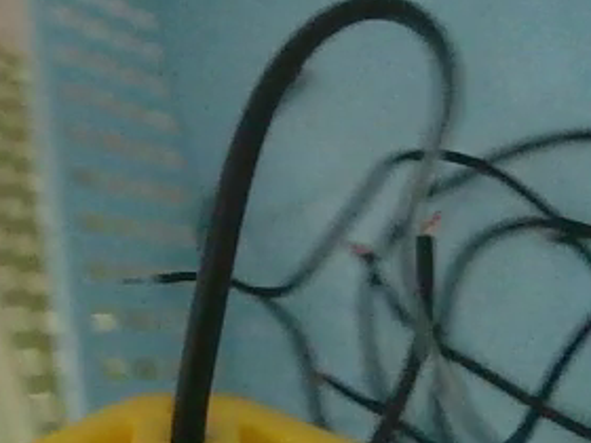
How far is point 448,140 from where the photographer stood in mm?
272

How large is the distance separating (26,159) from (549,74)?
0.182 metres

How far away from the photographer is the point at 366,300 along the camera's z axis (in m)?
0.279

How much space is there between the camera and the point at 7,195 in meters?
0.280

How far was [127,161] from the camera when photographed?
278mm

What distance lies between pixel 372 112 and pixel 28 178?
0.126 m

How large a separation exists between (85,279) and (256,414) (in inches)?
6.58

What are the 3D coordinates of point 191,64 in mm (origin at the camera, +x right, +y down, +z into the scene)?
(-41, -62, 320)

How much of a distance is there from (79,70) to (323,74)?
0.281 ft

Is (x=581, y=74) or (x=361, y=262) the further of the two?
(x=361, y=262)

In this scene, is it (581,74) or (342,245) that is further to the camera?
(342,245)

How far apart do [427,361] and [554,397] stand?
0.036m

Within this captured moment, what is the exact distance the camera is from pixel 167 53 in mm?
319

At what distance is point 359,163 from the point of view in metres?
0.285

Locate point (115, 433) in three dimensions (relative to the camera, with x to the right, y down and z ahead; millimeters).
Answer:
(-18, 21, 82)

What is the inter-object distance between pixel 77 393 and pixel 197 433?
15.9 centimetres

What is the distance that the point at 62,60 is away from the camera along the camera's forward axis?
26.3cm

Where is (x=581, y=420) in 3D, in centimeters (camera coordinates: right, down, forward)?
(7.7, 5.4, 24.8)

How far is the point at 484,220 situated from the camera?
0.265 m

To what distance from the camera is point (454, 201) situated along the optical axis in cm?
26.9
